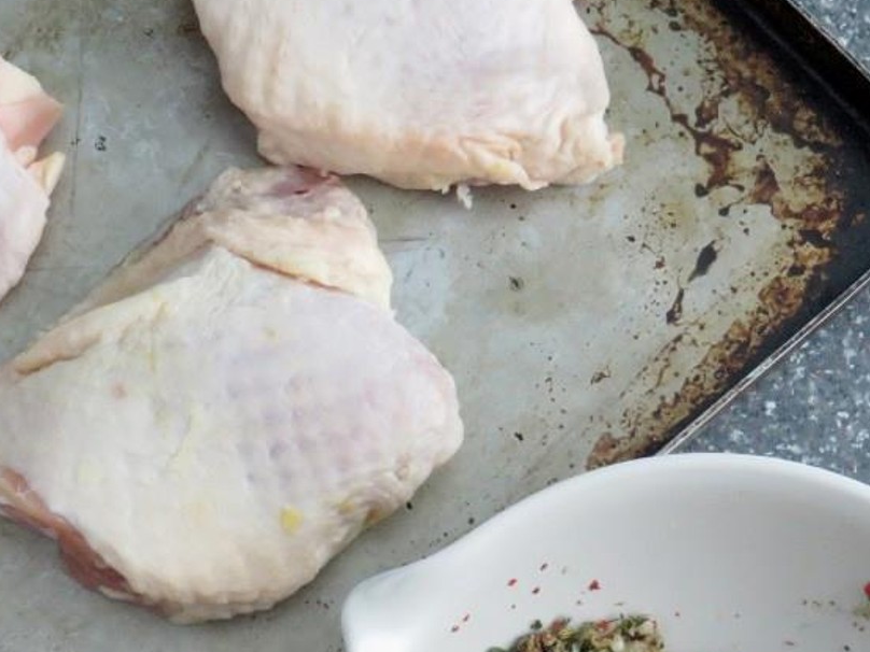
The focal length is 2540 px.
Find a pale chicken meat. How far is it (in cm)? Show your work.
Pixel: (219, 405)
Opposite edges: (18, 519), (387, 305)
Size in pixels = √((387 − 18)² + (519 − 305)²) = 427 px
Real size ≈ 11.0 cm
Depth = focal length × real size ÷ size in pixels = 2540 × 11.0 ÷ 427 = 65.4 cm
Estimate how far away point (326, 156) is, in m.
0.680
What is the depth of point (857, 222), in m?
0.681
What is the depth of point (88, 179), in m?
0.693
